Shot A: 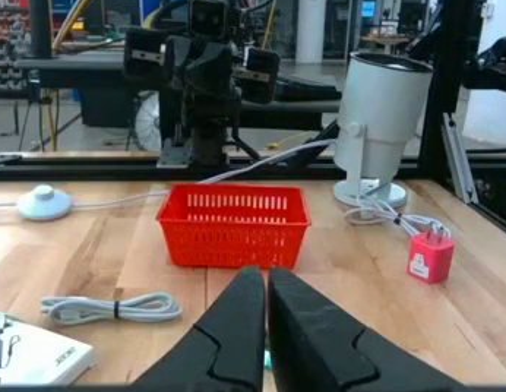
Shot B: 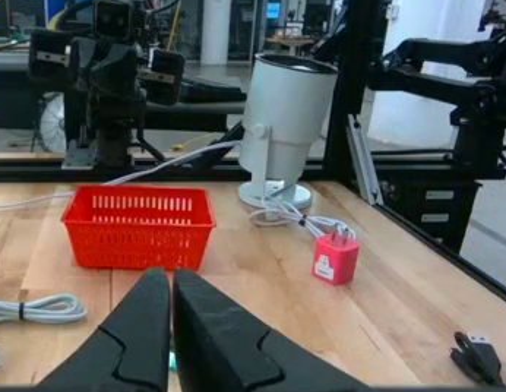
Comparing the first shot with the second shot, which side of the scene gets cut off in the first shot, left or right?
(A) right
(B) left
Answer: (A) right
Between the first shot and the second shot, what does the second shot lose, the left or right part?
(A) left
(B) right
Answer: (A) left
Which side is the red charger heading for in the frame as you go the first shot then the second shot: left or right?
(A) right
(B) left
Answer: (B) left
